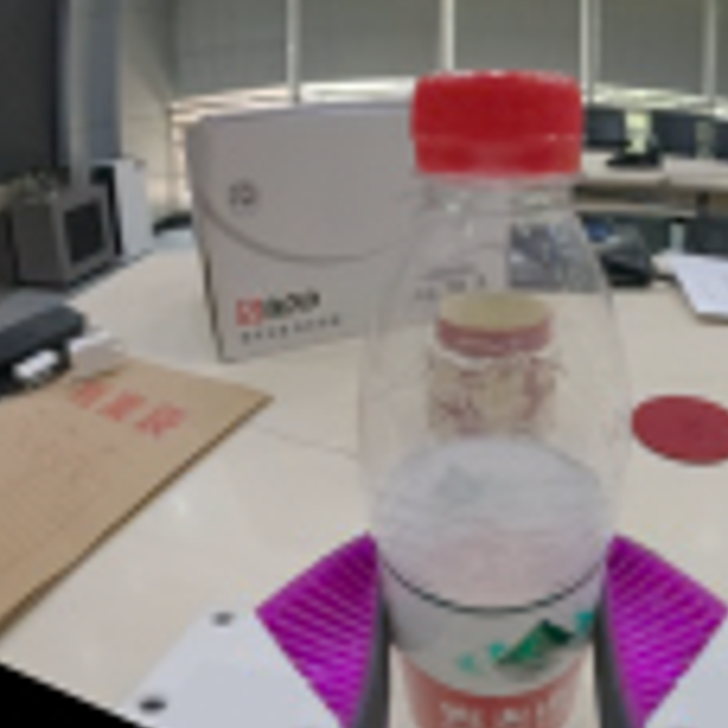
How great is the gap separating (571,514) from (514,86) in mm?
71

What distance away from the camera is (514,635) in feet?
0.328

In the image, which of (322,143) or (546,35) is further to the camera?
(546,35)

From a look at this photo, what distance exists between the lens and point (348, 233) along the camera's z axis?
50.6 centimetres

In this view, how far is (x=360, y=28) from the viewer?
14.185ft

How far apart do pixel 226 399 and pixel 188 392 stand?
0.042 m

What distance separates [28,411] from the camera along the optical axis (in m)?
0.447

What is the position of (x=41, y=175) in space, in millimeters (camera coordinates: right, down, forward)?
(-2537, -1293, 3493)

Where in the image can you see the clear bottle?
(488, 437)

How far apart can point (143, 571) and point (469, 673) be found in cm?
23.7

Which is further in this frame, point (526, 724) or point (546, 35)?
point (546, 35)

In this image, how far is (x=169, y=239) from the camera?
4.450m

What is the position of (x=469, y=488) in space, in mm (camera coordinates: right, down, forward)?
(17, 21, 89)

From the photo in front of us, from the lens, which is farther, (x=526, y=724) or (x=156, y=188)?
(x=156, y=188)

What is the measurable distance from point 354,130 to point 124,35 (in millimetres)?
4621

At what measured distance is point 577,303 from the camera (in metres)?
0.083

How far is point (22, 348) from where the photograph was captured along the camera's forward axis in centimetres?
49.4

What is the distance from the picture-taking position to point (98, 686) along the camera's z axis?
0.209m
